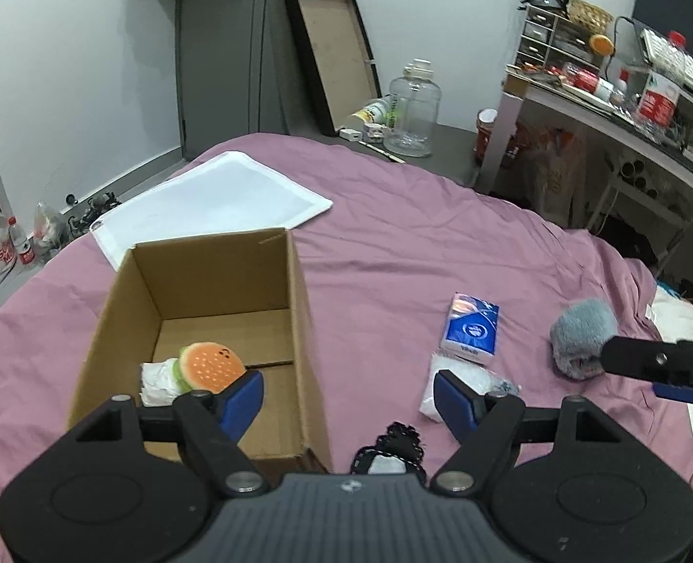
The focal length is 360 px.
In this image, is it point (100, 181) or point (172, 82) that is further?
point (172, 82)

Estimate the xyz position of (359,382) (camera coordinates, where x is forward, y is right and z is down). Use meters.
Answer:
(0.304, 0.011, 0.088)

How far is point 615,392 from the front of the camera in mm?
308

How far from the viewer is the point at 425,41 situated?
34.98 inches

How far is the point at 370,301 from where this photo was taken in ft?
1.242

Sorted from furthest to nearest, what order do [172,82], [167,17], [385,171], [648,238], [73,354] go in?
[172,82] → [167,17] → [648,238] → [385,171] → [73,354]

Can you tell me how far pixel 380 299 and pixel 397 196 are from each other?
23.3 centimetres

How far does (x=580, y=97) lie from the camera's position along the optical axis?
20.07 inches

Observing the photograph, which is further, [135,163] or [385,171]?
[135,163]

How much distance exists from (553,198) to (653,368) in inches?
33.72

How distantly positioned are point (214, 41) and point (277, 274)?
4.491ft

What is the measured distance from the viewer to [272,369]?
0.303 metres

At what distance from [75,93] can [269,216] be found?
1185mm

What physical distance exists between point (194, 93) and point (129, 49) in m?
0.393

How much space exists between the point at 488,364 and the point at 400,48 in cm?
100.7

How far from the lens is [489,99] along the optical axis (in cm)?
91.5

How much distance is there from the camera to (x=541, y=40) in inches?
24.68

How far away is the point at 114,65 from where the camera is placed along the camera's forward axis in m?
1.017

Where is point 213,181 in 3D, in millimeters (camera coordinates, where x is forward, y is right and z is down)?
(539, -213, -161)

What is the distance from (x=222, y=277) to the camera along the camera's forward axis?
1.053 ft

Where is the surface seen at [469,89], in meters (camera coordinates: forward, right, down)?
(0.924, 0.365, -0.578)

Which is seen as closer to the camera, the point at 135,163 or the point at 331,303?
the point at 331,303

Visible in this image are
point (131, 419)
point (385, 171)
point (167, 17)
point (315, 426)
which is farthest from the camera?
point (167, 17)
